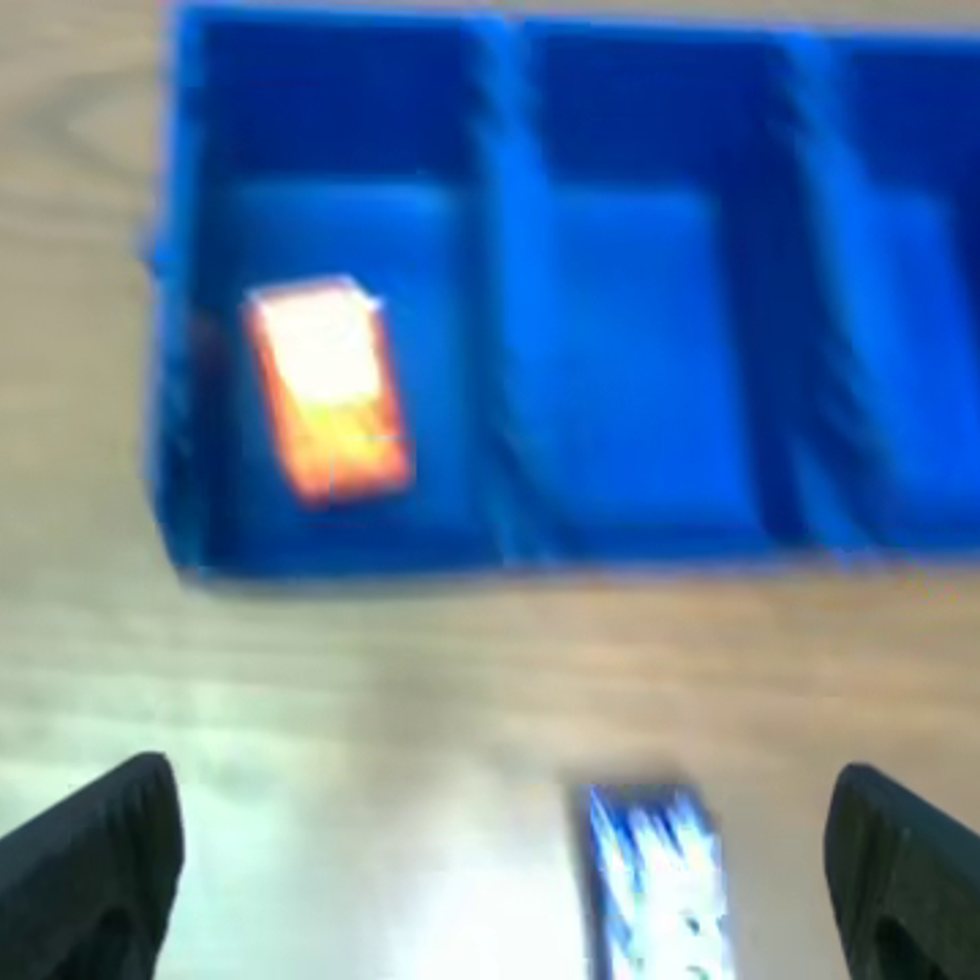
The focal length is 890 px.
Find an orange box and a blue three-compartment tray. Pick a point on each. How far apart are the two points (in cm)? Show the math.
Orange box: at (314, 317), depth ~ 26.8 cm
Blue three-compartment tray: at (749, 257), depth ~ 31.5 cm
Offset in the image plane ~ 15.0 cm
Depth offset = 31.5 - 26.8 = 4.7 cm
Distance = sqrt(offset in the image plane**2 + depth offset**2) = sqrt(15.0**2 + 4.7**2) = 15.7 cm
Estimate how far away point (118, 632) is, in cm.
28.1
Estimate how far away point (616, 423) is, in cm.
32.0
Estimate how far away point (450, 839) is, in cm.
27.5
